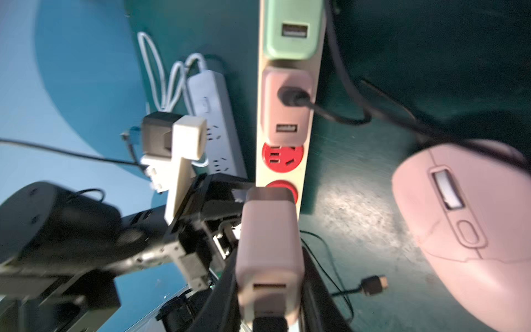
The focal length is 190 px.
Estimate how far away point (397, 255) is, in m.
0.149
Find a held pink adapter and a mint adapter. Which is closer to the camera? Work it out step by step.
Held pink adapter: at (268, 244), depth ≈ 7.3 cm
Mint adapter: at (293, 28), depth ≈ 10.4 cm
Depths: 7.3 < 10.4
Closer to the camera: held pink adapter
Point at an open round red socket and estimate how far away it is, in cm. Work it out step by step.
Location: (283, 158)
Edges: (262, 157), (301, 160)
Size in the image = sqrt((301 - 262)^2 + (160 - 157)^2) = 39 px
Physical size ≈ 3.3 cm
Depth = focal length * physical size / size in the image = 190 * 3.3 / 39 = 16.1 cm
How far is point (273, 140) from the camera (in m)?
0.130
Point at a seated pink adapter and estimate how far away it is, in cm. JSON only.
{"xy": [287, 106], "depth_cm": 11.9}
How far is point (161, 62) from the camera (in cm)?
39.1
